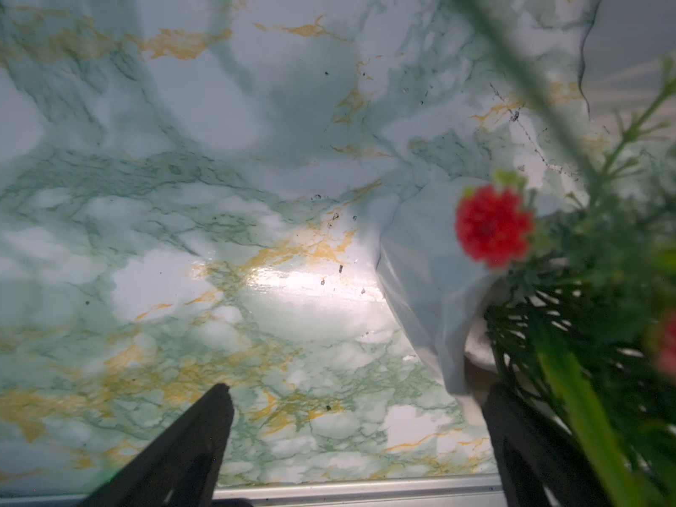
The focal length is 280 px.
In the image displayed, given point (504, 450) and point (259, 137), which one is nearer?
point (504, 450)

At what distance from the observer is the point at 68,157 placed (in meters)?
0.129

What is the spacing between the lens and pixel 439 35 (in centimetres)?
13.2

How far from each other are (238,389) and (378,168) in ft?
0.484

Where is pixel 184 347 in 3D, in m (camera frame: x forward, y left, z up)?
(0.165, 0.085, -0.048)

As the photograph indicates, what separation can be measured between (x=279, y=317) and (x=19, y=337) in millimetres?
125

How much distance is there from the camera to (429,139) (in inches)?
5.80

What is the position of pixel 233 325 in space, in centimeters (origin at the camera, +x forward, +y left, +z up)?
(16.5, 5.8, -3.7)

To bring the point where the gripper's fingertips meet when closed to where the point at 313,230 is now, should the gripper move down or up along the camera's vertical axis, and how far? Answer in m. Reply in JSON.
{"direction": "up", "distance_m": 0.058}

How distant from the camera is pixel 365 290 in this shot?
6.71 inches

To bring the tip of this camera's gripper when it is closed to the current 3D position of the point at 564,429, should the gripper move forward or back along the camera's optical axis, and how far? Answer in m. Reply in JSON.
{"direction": "back", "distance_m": 0.027}

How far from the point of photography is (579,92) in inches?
5.95

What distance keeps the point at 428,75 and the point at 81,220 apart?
7.04 inches

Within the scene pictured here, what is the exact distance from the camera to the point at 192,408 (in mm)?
82

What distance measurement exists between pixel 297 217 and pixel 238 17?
0.086m

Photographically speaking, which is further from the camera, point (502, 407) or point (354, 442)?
point (354, 442)

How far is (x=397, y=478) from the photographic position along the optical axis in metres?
0.227

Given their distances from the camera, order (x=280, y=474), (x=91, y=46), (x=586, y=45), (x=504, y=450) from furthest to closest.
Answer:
(x=280, y=474)
(x=586, y=45)
(x=91, y=46)
(x=504, y=450)

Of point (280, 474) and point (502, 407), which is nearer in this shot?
point (502, 407)

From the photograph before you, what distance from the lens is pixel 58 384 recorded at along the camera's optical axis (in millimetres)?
162

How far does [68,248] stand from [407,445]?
23.8 centimetres

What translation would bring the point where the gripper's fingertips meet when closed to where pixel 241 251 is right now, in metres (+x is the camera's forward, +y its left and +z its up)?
(0.055, 0.056, 0.047)

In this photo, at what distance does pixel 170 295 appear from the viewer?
155 millimetres

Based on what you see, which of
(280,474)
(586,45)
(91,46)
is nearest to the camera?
(91,46)

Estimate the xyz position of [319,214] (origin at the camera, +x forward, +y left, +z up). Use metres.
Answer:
(0.152, 0.009, 0.020)

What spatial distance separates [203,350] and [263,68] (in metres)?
0.142

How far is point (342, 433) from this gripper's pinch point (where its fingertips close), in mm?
127
